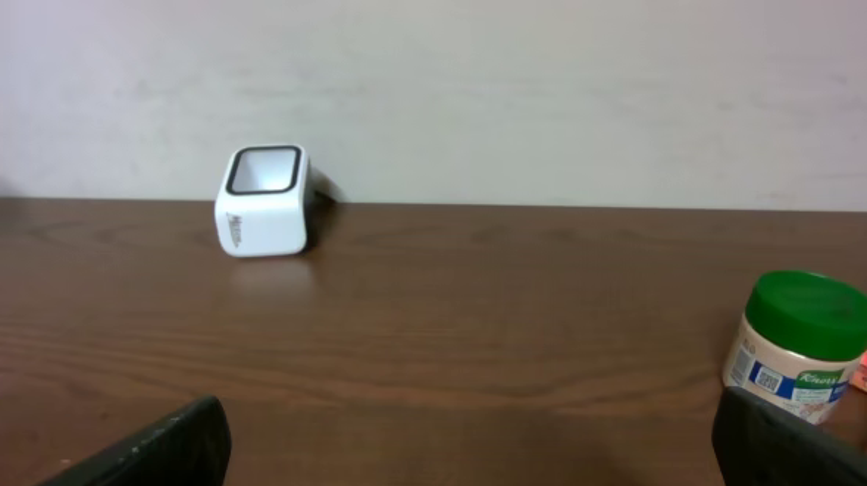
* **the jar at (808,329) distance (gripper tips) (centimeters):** 26.5
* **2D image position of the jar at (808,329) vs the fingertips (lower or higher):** higher
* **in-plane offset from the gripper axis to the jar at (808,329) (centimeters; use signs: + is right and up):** [19.6, -7.7]
